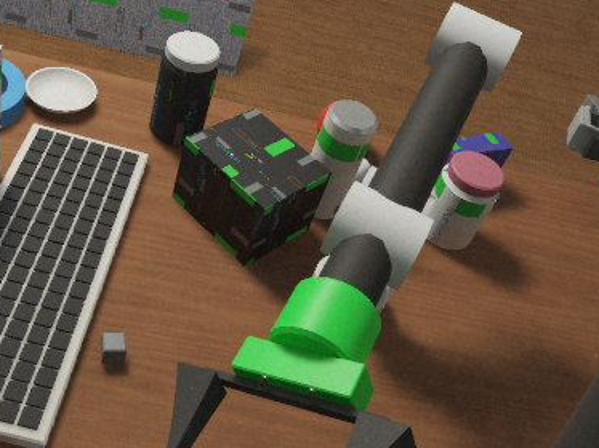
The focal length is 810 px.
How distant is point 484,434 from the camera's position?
2.514ft

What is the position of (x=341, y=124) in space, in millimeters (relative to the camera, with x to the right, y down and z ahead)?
(42, -100, 809)

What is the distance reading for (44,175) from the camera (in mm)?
810

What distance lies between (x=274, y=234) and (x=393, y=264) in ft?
0.866

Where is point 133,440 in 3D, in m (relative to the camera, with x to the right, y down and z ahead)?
(-0.136, 0.178, 0.662)

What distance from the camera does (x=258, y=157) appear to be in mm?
811

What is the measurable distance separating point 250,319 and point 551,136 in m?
2.255

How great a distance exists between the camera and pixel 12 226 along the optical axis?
754mm

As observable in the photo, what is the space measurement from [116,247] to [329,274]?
0.979 feet

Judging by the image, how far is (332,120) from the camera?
32.03 inches

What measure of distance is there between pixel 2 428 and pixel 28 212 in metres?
0.229

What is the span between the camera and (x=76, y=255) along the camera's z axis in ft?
2.468

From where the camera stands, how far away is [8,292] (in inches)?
27.71

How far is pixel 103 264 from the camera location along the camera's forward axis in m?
0.757

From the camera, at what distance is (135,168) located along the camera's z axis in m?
0.856

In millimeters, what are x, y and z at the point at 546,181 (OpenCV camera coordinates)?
(319, -55, 1067)
